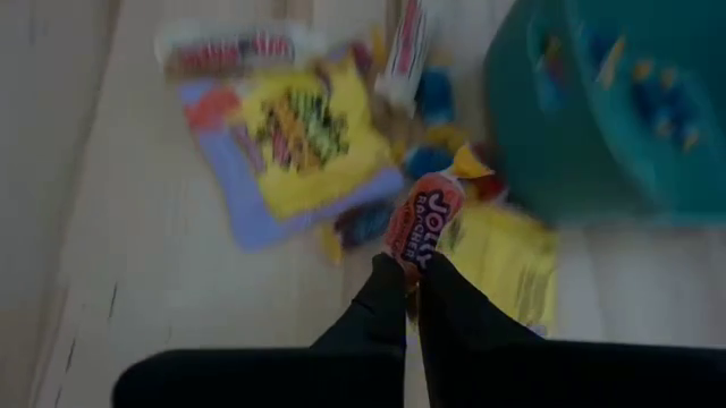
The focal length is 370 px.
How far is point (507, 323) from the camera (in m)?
0.065
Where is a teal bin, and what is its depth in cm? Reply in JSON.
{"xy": [618, 102], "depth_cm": 24.0}
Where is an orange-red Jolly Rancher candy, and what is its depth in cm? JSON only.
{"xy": [422, 227], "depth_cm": 9.7}
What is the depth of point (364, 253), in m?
0.174
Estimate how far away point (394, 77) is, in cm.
18.7
